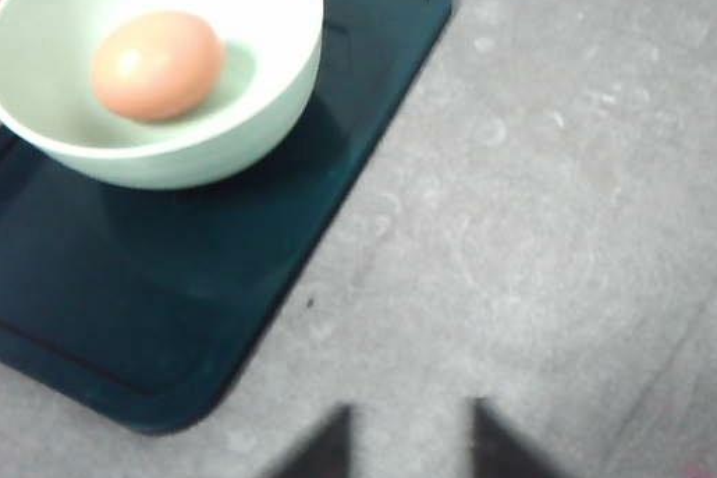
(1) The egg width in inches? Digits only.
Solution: 2.1
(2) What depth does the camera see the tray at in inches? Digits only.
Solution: 10.1
